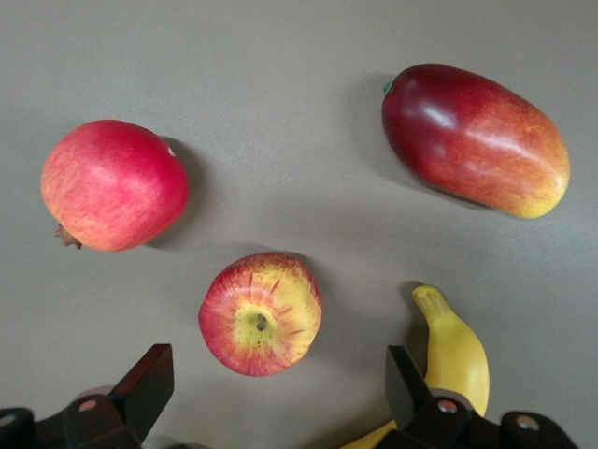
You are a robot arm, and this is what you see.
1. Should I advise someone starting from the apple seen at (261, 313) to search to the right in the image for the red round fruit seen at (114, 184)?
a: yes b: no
b
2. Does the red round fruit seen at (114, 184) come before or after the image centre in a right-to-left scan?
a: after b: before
a
